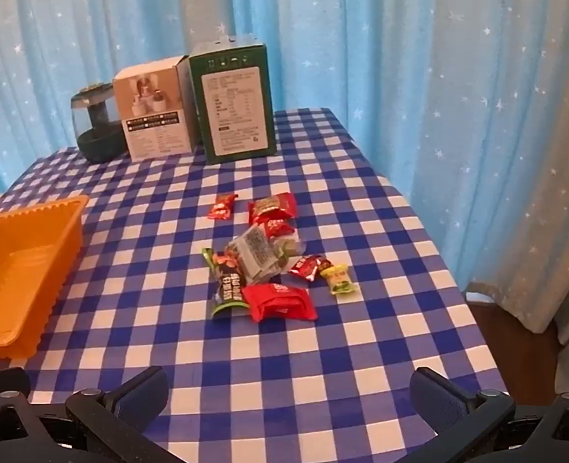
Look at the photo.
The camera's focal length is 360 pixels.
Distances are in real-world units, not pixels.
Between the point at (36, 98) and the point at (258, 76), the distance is 88.3cm.
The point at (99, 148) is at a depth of 71.6cm.
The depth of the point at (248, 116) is 61.2cm.
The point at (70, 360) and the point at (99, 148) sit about 52.1cm from each other.
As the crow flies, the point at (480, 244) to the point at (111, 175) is 106.4cm.
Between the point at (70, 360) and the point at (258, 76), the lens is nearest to the point at (70, 360).
